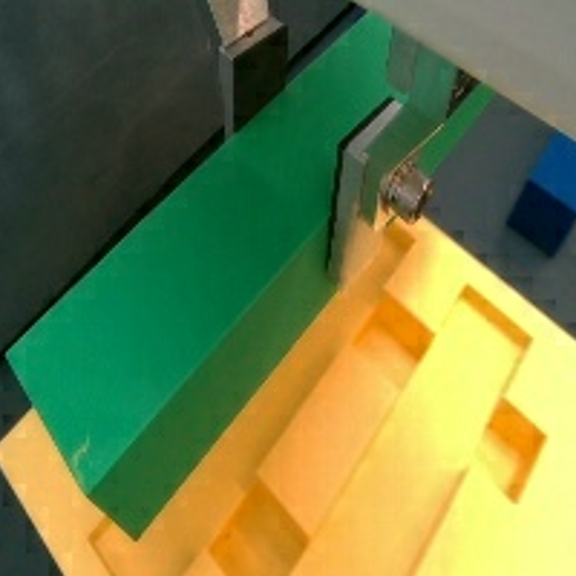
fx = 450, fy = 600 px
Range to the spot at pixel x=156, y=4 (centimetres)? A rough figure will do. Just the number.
33
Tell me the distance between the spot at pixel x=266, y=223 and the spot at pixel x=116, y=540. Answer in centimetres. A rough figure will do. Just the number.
14
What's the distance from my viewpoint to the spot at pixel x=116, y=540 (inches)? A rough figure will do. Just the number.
8
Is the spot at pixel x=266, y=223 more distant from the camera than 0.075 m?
yes
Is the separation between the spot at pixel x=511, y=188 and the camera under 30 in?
yes
